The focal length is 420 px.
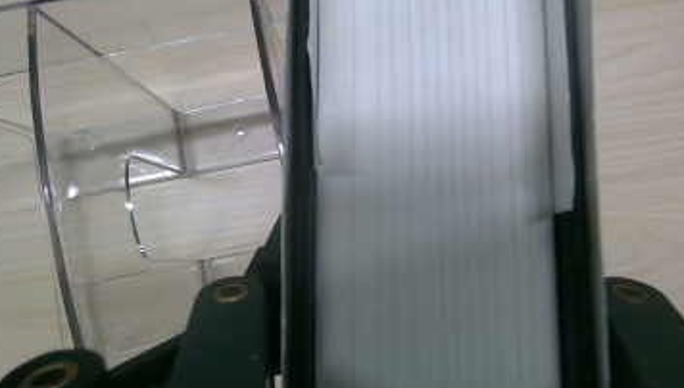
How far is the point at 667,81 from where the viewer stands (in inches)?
10.65

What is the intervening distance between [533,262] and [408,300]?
0.065 feet

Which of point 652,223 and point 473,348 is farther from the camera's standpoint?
point 652,223

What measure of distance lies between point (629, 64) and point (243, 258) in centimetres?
28.7

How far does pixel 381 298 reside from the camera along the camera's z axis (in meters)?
0.063

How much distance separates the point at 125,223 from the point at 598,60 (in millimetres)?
327

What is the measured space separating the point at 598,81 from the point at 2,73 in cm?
38.5

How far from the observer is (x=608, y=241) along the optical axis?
10.38 inches

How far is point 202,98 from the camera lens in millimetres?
274

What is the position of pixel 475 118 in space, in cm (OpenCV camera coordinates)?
(2.1, -1.2, 6.4)

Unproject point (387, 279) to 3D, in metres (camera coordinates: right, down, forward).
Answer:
(0.007, 0.013, 0.063)

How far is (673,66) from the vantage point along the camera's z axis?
27.1 cm

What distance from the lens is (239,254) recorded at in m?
0.265

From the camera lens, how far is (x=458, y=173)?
63mm

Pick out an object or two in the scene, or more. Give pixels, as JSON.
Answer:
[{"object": "clear holder", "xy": [129, 158]}]

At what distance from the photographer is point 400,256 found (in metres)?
0.063

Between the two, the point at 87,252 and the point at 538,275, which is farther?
the point at 87,252

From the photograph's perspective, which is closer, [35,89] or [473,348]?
[473,348]
